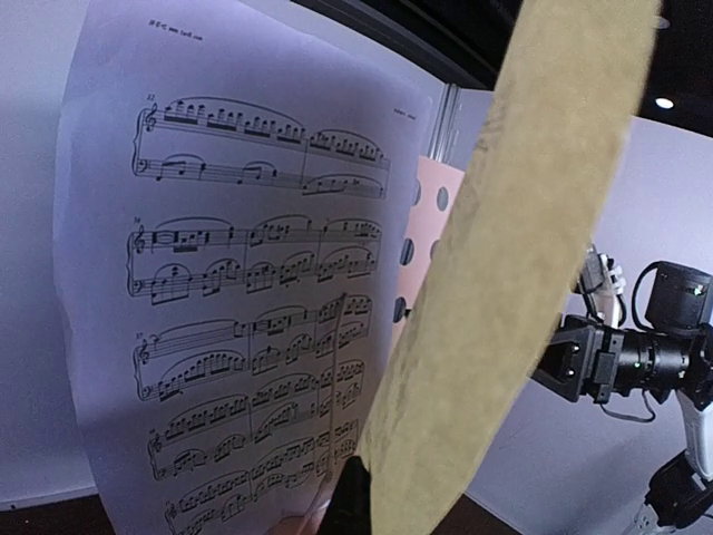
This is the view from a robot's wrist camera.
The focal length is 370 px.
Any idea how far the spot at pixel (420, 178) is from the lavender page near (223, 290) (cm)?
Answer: 16.4 cm
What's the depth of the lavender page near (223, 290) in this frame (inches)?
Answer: 6.2 in
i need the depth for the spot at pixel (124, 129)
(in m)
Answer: 0.103 m
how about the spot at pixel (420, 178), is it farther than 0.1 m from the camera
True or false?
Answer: True
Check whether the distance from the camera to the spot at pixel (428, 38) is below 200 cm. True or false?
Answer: False
